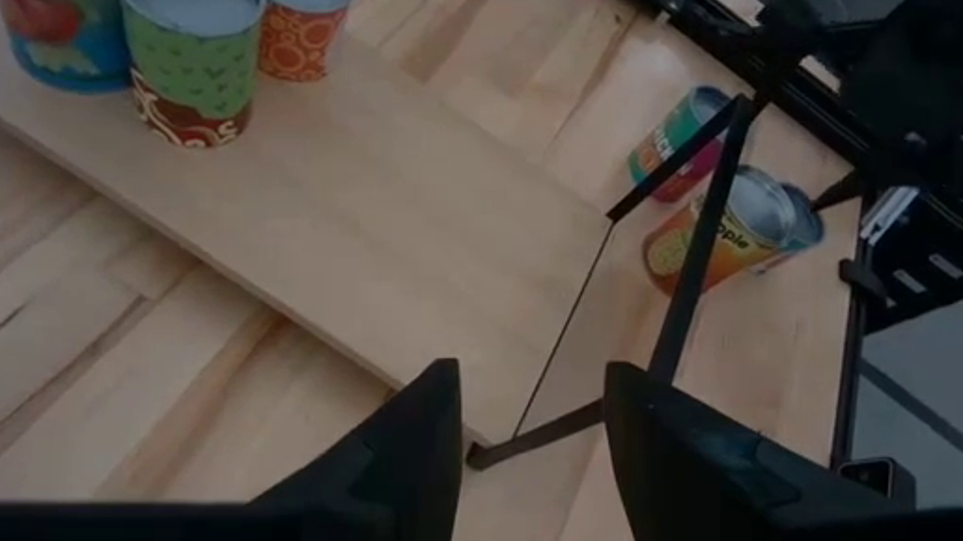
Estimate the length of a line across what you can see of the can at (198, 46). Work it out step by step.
True span ≈ 5.8 cm
Edges: (129, 46), (256, 46)
Span in pixels = 256 - 129 = 127 px
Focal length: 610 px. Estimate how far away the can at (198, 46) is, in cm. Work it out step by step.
Depth = focal length · true span / span in pixels = 610 · 5.8 / 127 = 27.9 cm
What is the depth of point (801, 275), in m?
0.584
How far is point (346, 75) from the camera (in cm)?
40.8
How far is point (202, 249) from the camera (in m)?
0.318
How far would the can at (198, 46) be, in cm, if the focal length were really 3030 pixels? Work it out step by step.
Depth = focal length · true span / span in pixels = 3030 · 5.8 / 127 = 138.4 cm
